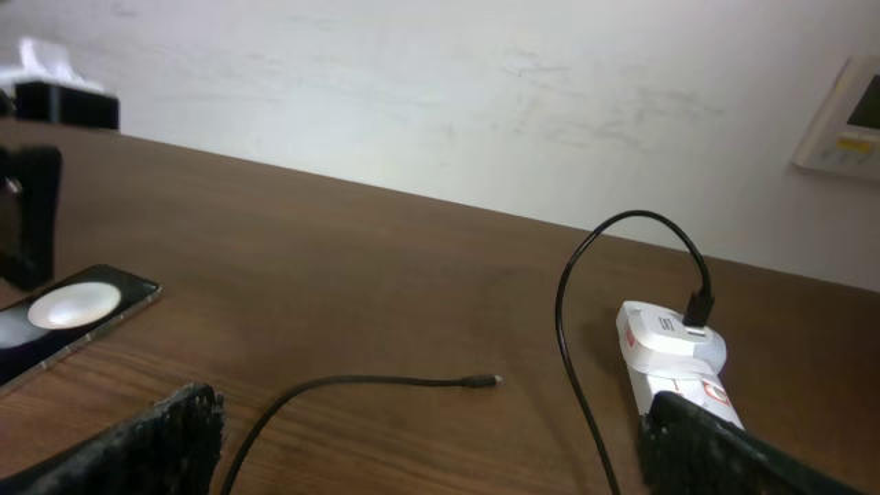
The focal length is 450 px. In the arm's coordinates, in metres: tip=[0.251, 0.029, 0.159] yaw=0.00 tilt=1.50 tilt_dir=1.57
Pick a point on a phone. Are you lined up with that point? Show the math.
Phone: pixel (44, 334)
Spot straight below the gripper: below the picture
Error right in the picture ≈ -0.257 m
Error up in the picture ≈ 0.173 m
Picture right, in the arm's axes = (cos(yaw), sin(yaw)) = (cos(0.00), sin(0.00)) = (1.000, 0.000)
Picture up, in the arm's axes = (-sin(yaw), cos(yaw)) = (0.000, 1.000)
Move = error right × picture right + error up × picture up = -0.257 × (1.000, 0.000) + 0.173 × (0.000, 1.000) = (-0.257, 0.173) m
Target = tip + move = (0.251, 0.029) + (-0.257, 0.173) = (-0.006, 0.202) m
Length of the move = √((-0.257)² + 0.173²) = 0.310 m
Lined up (within 0.02 m)? 0.310 ≥ 0.02, so no
